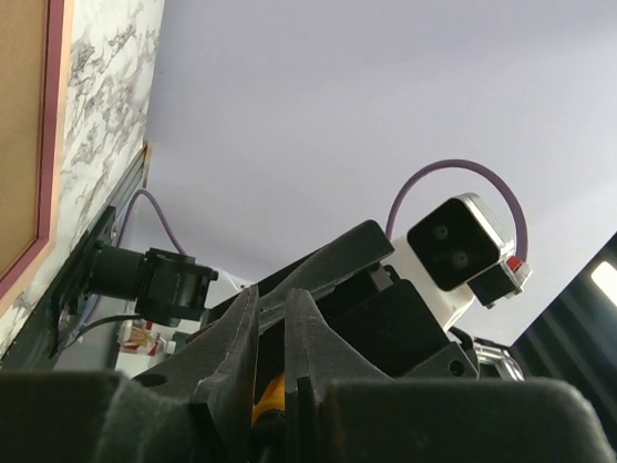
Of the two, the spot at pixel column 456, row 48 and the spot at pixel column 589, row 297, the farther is the spot at pixel column 589, row 297.
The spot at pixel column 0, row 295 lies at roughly 10.0 inches from the camera.
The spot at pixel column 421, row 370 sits 8.0 inches from the camera.
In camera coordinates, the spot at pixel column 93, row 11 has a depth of 13.7 inches.
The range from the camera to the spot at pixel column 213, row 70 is 27.3 inches.
